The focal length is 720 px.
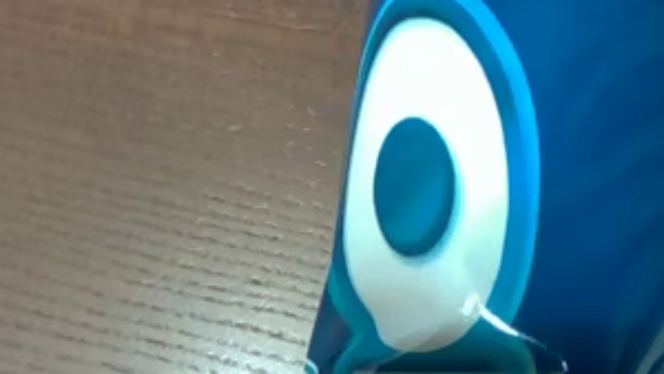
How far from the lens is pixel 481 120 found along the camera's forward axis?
6.3 cm

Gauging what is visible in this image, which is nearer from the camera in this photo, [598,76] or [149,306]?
[598,76]

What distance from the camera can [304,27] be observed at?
0.176 meters

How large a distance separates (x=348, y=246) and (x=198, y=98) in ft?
0.391

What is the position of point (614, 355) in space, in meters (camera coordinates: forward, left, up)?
(0.058, -0.024, -0.015)

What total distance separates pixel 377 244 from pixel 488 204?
1.2 cm

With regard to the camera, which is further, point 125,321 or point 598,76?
point 125,321

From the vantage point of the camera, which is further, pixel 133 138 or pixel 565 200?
pixel 133 138

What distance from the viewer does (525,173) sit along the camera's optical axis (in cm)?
6.2

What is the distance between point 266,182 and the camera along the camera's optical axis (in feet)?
0.588

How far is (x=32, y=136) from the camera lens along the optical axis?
0.636 ft

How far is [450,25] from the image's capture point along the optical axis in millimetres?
65

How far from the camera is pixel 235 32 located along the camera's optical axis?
0.180 metres

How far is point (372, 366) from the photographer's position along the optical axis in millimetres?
67

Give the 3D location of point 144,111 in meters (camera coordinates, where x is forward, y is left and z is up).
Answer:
(0.186, 0.043, 0.017)

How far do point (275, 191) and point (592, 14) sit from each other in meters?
0.124

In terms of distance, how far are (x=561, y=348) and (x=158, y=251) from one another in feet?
0.463

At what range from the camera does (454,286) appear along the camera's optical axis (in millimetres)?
64

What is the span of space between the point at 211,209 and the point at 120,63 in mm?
40

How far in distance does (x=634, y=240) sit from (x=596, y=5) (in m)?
0.021

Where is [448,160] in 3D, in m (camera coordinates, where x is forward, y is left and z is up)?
(0.065, -0.011, 0.002)
